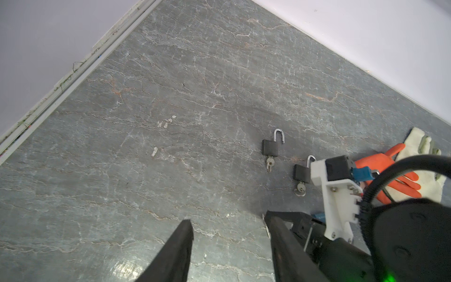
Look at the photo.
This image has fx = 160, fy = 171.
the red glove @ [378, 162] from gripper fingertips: 41.5cm
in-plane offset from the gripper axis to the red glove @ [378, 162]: Right: 33.2cm and down: 11.0cm
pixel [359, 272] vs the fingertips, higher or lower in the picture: Lower
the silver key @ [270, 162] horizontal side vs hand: Right
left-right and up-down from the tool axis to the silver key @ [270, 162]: Right: 8.6cm and down: 9.0cm
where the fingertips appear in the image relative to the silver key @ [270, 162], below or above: Below
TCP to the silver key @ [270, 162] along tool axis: 19.7cm
